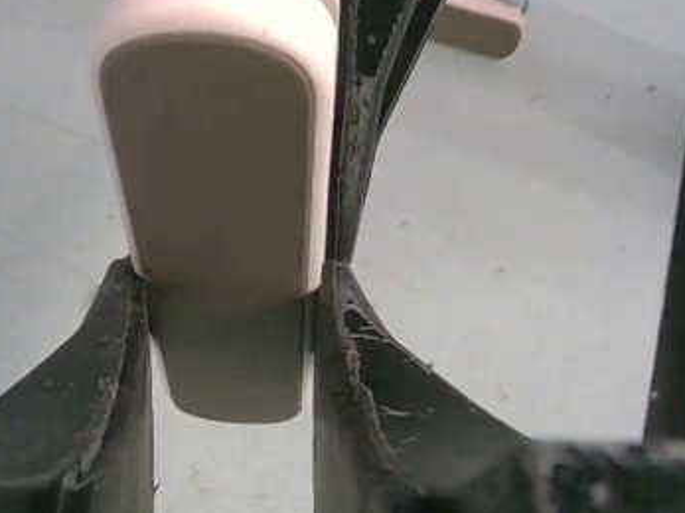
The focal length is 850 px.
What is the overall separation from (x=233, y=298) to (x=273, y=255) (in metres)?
0.011

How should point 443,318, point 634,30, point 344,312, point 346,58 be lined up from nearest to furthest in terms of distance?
point 344,312 < point 346,58 < point 443,318 < point 634,30

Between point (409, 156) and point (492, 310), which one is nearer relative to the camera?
point (492, 310)

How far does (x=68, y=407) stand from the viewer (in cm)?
8.4

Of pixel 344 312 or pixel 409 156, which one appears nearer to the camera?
pixel 344 312

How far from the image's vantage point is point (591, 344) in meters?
0.365

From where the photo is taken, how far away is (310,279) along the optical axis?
12.1 centimetres

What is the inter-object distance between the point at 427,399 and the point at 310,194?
3.2 centimetres

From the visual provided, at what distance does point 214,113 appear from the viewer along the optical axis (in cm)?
9.6

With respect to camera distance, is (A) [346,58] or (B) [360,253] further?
(B) [360,253]

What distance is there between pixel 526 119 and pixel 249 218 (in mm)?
347

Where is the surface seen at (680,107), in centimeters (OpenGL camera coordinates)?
(18.0, 8.1, -47.1)

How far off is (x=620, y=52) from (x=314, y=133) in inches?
16.97

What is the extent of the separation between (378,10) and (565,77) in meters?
0.342

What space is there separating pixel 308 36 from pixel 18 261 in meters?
0.259

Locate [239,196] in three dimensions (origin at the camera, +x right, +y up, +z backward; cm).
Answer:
(-1.3, 0.8, -10.7)

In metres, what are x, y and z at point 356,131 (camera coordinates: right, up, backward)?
(0.002, 0.023, -0.153)

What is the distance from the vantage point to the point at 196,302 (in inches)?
4.95

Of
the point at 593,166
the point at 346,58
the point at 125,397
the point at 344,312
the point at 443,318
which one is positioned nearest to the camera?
the point at 125,397

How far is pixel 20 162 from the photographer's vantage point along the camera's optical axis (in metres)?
0.343

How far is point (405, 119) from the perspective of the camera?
1.359 feet

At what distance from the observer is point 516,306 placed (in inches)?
14.44

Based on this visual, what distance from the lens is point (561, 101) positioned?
17.73 inches
